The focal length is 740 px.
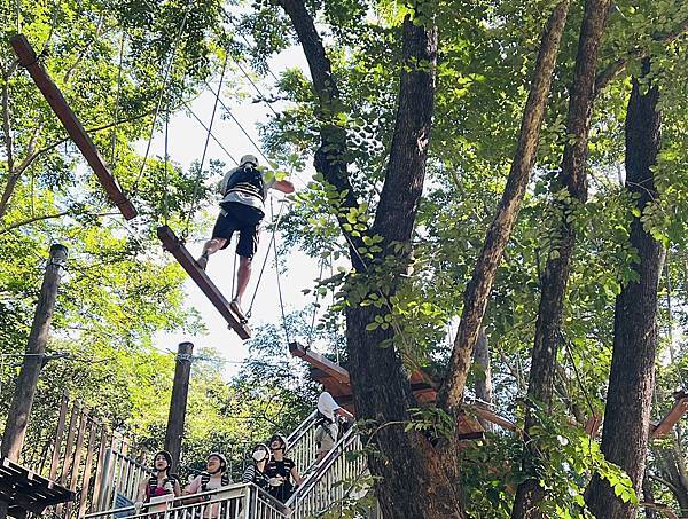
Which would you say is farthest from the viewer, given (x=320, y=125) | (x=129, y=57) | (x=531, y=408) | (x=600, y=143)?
(x=129, y=57)

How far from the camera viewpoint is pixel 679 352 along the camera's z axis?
14.5m

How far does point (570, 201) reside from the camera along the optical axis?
15.8 feet

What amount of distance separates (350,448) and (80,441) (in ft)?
8.74

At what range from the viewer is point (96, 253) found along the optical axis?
13852 millimetres

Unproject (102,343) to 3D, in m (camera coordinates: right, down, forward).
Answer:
(-4.72, 1.64, 14.41)

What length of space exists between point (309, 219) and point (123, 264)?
397 inches

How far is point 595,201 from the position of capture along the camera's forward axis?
17.7 ft

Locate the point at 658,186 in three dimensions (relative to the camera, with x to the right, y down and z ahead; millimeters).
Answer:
(2316, -540, 5426)

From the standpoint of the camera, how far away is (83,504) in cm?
716

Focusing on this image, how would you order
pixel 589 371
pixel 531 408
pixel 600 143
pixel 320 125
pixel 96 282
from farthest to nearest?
pixel 96 282
pixel 600 143
pixel 589 371
pixel 320 125
pixel 531 408

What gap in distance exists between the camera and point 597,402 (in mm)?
6203

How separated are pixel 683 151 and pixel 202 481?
485 cm

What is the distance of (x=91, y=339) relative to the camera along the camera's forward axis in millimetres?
14547

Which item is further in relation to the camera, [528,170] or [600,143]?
[600,143]

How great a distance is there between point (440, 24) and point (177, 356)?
5485mm

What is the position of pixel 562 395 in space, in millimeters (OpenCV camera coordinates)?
(2620, 1637, 8844)

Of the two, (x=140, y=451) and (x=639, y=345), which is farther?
(x=140, y=451)

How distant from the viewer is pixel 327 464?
673 centimetres

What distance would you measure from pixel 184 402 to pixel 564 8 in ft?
21.2

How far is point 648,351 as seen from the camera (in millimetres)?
5312

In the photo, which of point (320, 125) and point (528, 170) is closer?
point (528, 170)

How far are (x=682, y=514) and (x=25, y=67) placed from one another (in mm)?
9931
